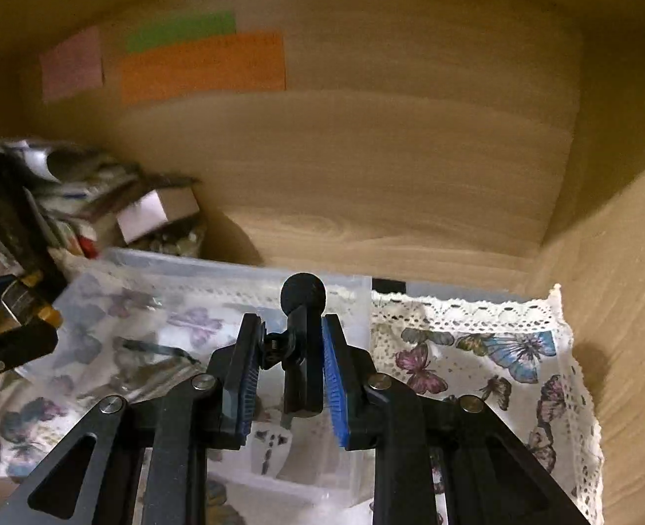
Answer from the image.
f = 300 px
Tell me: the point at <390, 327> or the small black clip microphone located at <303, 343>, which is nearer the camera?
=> The small black clip microphone located at <303, 343>.
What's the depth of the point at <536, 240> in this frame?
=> ~30.8 cm.
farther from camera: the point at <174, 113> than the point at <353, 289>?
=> Yes.
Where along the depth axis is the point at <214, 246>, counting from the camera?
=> ~38.3 cm.
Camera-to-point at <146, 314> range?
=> ~28.1 cm.
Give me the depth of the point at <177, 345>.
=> ~25.6 cm.
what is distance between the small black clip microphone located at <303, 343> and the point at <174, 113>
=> ~30.4 cm.
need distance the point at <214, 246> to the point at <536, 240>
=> ~41.6 cm.
